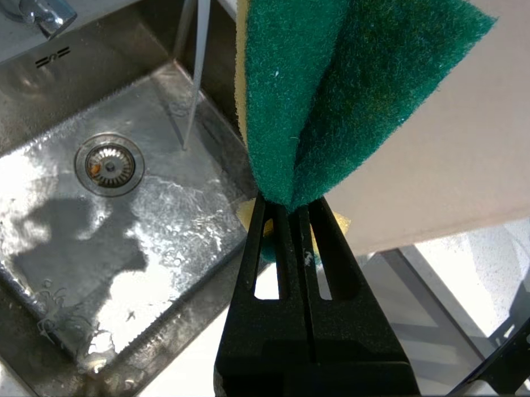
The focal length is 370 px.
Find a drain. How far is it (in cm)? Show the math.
Position in the image: (108, 160)
Edge pixels: (75, 165), (144, 165)
Size in pixels = 144 - 75 = 69 px
True size ≈ 11.4 cm
Distance from the camera = focal length · true size / size in pixels = 370 · 11.4 / 69 = 61.1 cm
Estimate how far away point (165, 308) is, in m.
0.62
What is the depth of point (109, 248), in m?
0.61
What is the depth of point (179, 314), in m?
0.62
